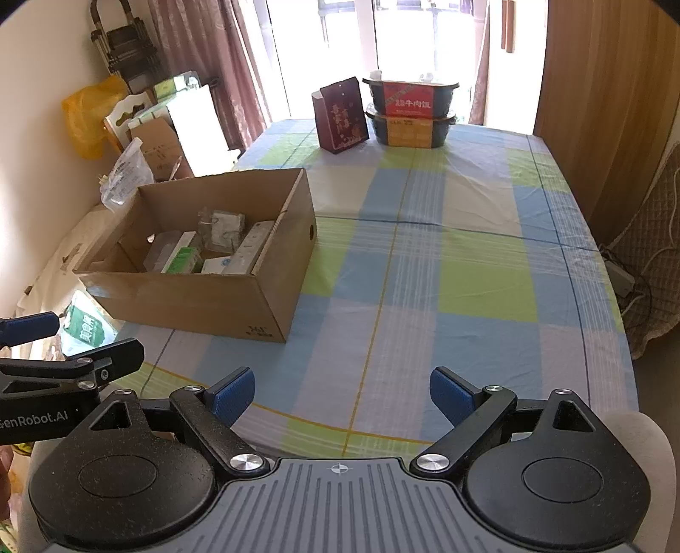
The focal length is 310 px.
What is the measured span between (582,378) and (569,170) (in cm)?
74.3

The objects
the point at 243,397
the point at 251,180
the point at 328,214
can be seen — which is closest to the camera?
the point at 243,397

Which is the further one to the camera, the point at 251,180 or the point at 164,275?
the point at 251,180

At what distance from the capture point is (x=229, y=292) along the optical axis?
0.322 meters

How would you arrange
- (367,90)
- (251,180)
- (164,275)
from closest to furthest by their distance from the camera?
1. (164,275)
2. (251,180)
3. (367,90)

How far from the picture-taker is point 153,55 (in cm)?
133.3

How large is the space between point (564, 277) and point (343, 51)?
1759 mm

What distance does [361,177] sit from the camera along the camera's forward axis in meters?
0.607

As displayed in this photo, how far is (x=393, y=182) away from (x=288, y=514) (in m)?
0.608

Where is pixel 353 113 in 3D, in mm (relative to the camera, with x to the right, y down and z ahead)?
(34, -403, 626)

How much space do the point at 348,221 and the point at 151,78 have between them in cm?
195.2

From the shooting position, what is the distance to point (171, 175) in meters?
1.119

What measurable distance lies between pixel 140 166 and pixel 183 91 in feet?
1.493

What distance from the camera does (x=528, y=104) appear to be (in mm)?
674

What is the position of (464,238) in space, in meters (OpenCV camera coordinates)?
(0.202, -0.090, 0.474)

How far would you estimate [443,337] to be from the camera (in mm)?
375

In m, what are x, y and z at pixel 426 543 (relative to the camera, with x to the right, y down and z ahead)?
(0.014, 0.039, 0.037)

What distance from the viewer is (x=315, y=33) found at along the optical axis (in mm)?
1382

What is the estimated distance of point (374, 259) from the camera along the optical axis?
46.8cm

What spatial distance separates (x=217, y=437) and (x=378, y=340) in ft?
1.078

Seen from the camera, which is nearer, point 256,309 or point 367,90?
point 256,309

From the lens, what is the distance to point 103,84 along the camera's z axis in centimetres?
99.3

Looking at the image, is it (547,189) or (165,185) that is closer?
(165,185)
